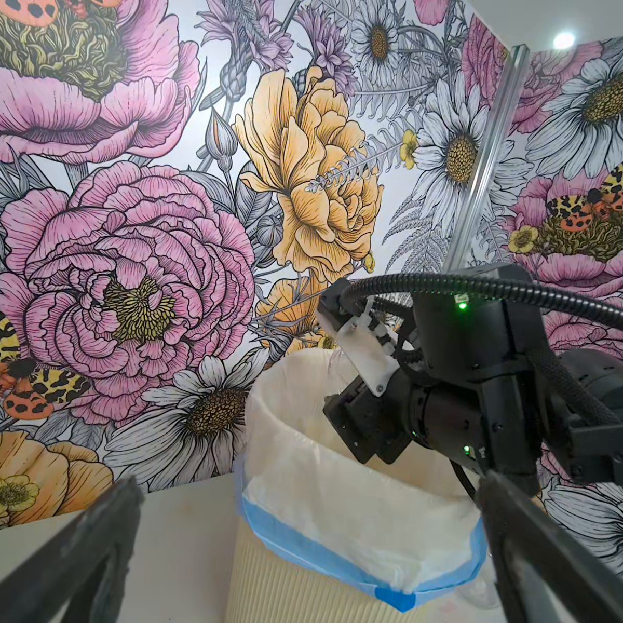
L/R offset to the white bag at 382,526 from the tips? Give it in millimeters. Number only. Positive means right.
+53
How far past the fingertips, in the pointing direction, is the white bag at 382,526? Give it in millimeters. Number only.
107
